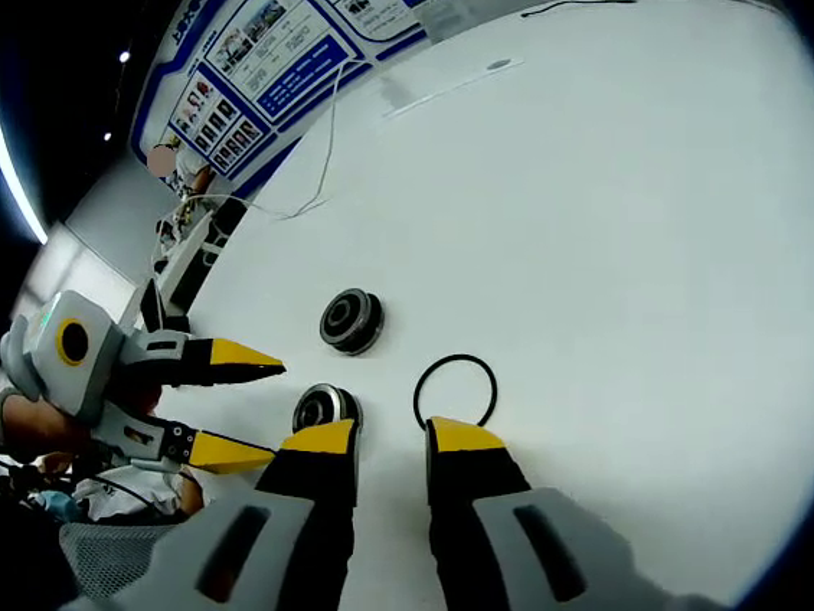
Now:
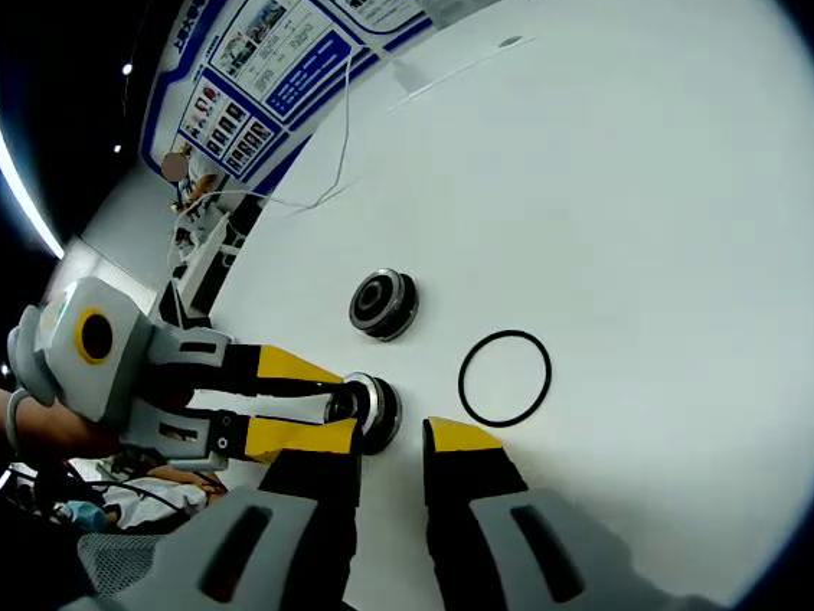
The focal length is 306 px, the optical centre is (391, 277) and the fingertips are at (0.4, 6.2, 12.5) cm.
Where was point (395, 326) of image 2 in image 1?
[361, 342]
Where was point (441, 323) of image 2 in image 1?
[403, 342]
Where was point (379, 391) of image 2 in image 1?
[342, 401]
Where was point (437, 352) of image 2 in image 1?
[397, 368]
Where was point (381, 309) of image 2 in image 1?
[348, 326]
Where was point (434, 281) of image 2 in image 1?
[399, 302]
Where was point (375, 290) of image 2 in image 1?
[344, 308]
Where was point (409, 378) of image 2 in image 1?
[371, 391]
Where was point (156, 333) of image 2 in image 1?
[125, 340]
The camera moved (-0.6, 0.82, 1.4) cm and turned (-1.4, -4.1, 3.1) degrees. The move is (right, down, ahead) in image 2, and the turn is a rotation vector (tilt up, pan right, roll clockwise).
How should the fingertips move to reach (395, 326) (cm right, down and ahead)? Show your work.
In image 1: (361, 342)
Lens distortion: small
Corrected for the turn = (361, 342) rotated by (1.4, 4.1, -3.1) degrees = (386, 335)
Disparity in x = 386 - 395 = -9 px, too small to triangulate
Estimated depth: about 17.4 cm
Right of the camera = (x - centre x) * depth / focal length = (395 - 391) * 17.4 / 306 = 0.2 cm
Down from the camera = (y - centre y) * depth / focal length = (326 - 277) * 17.4 / 306 = 2.8 cm
Offset = (right, down, depth) - fingertips = (0.2, 2.8, 17.4) - (0.4, 6.2, 12.5) = (-0.2, -3.4, 4.9) cm
Between the fingers? no
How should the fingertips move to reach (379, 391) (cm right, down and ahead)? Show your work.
In image 1: (342, 401)
Lens distortion: small
Corrected for the turn = (342, 401) rotated by (1.4, 4.1, -3.1) degrees = (371, 393)
Disparity in x = 371 - 379 = -8 px, too small to triangulate
Estimated depth: about 14.5 cm
Right of the camera: about -0.6 cm
Down from the camera: about 5.7 cm
Offset = (right, down, depth) - fingertips = (-0.6, 5.7, 14.5) - (0.4, 6.2, 12.5) = (-1.0, -0.5, 2.0) cm
Between the fingers? no
